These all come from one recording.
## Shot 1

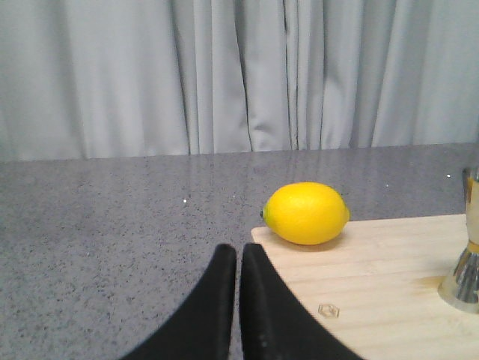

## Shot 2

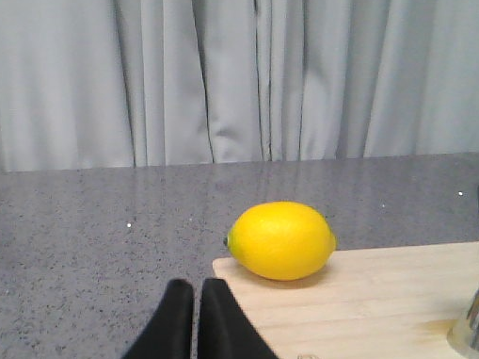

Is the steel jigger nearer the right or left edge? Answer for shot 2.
right
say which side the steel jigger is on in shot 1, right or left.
right
